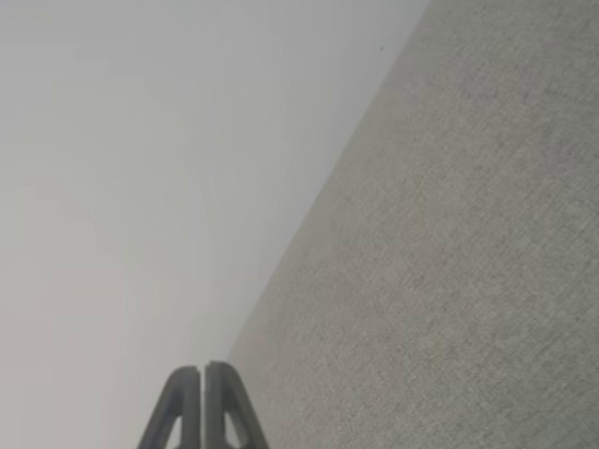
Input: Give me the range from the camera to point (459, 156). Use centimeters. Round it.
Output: about 28 centimeters
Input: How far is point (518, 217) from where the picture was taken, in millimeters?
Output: about 232 millimeters
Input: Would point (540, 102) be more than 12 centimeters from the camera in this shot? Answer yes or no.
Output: yes
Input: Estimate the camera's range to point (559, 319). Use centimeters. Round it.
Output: about 20 centimeters
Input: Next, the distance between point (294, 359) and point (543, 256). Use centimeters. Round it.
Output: about 18 centimeters
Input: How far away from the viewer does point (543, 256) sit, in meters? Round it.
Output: about 0.21 meters
